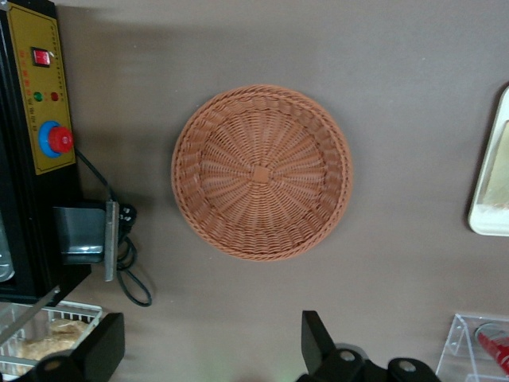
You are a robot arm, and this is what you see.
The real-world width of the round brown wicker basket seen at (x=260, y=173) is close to 0.289 m.
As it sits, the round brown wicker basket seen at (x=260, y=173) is 0.059 m tall.
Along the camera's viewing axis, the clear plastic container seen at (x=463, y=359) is 0.642 m out.
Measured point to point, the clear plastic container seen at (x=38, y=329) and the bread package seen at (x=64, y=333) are 0.078 m apart.
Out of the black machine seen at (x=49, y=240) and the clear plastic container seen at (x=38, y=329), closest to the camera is the black machine.
